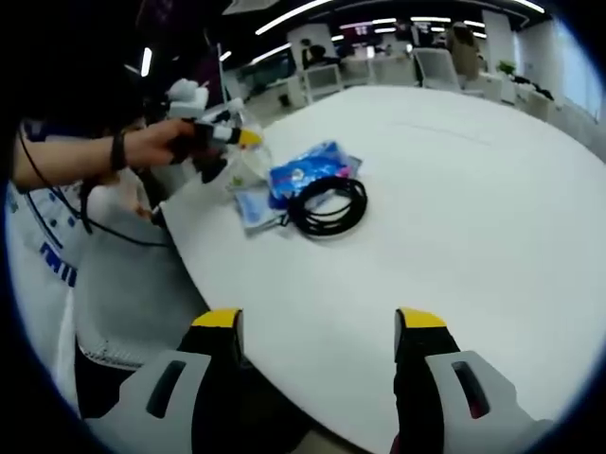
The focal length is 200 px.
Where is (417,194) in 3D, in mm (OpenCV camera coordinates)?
(149, -39, 256)

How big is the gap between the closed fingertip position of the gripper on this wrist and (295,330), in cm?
7.4

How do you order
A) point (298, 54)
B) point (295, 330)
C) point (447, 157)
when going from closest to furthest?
point (295, 330) < point (447, 157) < point (298, 54)

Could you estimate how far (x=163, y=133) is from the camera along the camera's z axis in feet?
0.74

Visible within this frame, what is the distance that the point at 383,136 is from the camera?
410 millimetres

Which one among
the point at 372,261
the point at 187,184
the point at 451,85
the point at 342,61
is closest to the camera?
the point at 372,261

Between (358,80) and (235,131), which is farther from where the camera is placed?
(358,80)

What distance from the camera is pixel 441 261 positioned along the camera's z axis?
0.586 ft

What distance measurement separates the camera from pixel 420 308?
0.15 metres

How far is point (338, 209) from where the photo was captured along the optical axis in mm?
276

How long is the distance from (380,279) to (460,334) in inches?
4.05

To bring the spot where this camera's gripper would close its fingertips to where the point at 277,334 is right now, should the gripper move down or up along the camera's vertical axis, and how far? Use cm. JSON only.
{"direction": "down", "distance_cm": 5.6}

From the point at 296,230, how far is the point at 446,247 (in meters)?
0.19

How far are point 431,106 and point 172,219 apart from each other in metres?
0.86

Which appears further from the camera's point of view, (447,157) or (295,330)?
(447,157)

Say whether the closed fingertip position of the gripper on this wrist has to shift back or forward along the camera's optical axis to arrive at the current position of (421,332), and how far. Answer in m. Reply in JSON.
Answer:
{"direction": "back", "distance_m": 0.056}

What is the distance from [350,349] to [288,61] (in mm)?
5033

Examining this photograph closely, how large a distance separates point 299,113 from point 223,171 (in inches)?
17.17

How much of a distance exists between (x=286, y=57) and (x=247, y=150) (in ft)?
15.54

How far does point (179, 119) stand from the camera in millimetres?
240

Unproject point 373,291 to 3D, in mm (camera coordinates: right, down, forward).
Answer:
(60, 69, 182)

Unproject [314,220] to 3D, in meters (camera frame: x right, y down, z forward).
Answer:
(0.003, -0.001, 0.252)

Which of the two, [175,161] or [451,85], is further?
[451,85]

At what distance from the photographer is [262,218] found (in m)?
0.29

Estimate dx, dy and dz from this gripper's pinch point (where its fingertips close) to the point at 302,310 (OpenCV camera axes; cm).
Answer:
(-2.1, 3.4, 6.0)

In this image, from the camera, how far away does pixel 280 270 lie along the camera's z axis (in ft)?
0.76

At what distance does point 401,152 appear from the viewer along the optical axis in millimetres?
343
